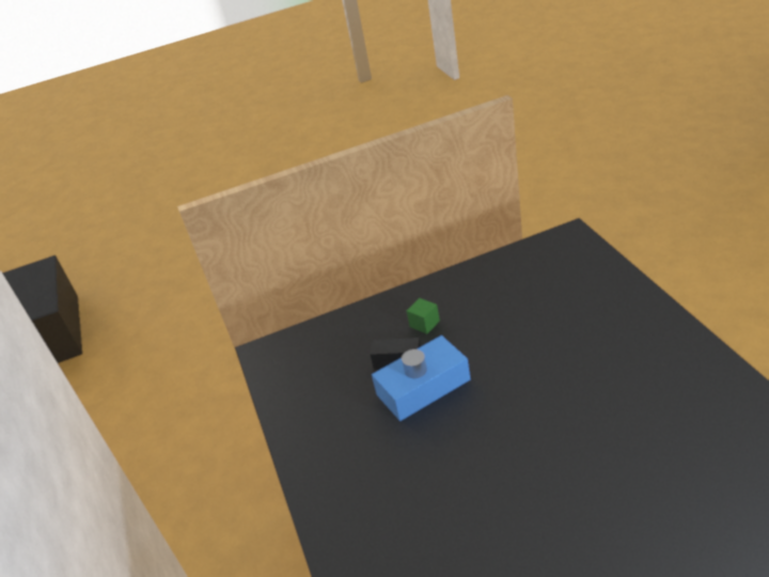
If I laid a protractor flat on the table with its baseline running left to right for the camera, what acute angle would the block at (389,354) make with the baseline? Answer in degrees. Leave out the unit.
6

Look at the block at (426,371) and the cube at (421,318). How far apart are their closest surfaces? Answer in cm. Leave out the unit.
6.2

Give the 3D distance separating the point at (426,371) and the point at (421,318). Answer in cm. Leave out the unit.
13.4

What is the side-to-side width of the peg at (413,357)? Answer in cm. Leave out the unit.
3.3

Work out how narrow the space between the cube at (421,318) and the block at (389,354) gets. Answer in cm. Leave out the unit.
4.4

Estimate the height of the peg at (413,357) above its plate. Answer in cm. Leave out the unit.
2.6

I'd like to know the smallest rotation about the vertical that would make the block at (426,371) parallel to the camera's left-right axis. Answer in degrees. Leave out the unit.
31

